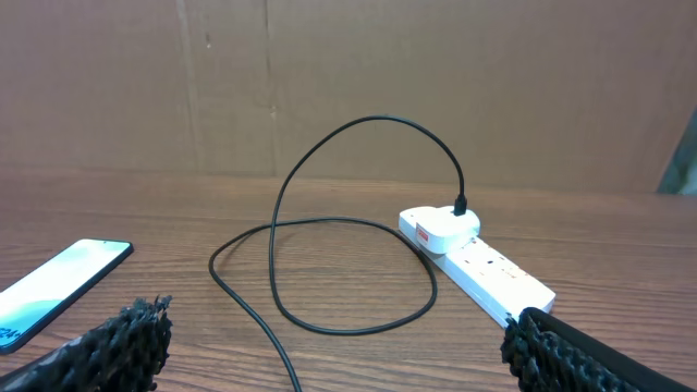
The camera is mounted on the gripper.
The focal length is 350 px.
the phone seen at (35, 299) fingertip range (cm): 40.1
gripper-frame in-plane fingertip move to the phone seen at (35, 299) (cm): left by 30.7, then down by 16.6
